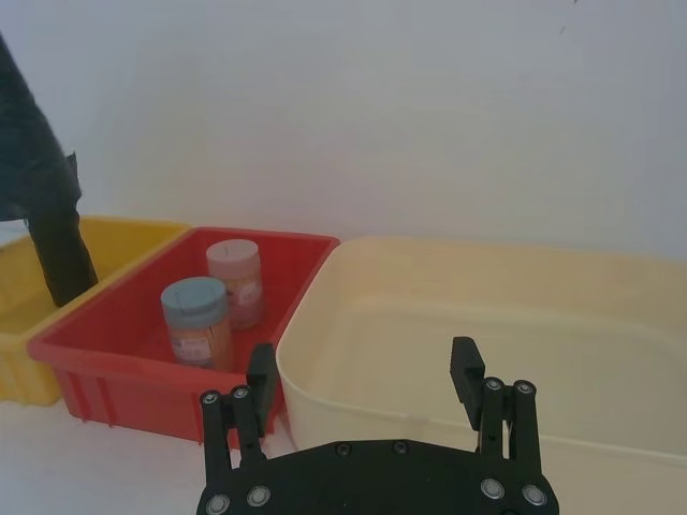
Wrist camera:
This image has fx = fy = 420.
the depth at the tub at (x=558, y=322)? Tell me briefly. Answer: Close to 423 millimetres.
So how far away from us is point (x=525, y=126) in this picture? Tell me briefly. Answer: It's about 418 millimetres away.
Need depth of point (x=371, y=54) from the camera. Tell me briefly. Answer: 423 millimetres from the camera.
